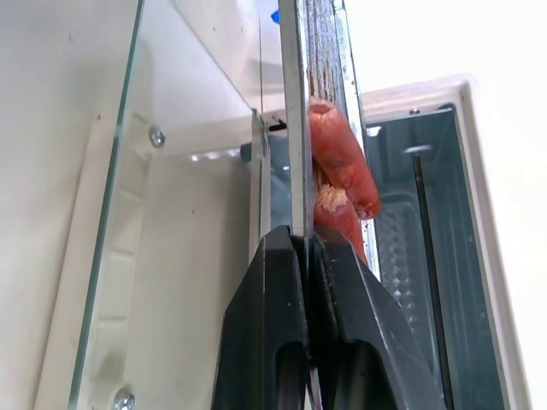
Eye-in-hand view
Tell me the distance from the viewpoint to the point at (485,278). 21.9 cm
Tell me the distance from the viewpoint to the point at (308,187). 8.3 cm
Tell me the distance from the viewpoint to the point at (490,153). 23.3 cm
Tell me the distance from the viewpoint to the point at (70,277). 16.3 cm
Tell me the distance from the viewpoint to the point at (328,328). 6.1 cm
Tell me the distance from the viewpoint to the point at (329,249). 7.2 cm
Work out how far the point at (320,283) is from the camera's viewpoint. 6.8 cm
Now find how far the point at (328,328) is from the point at (490,153). 23.2 cm
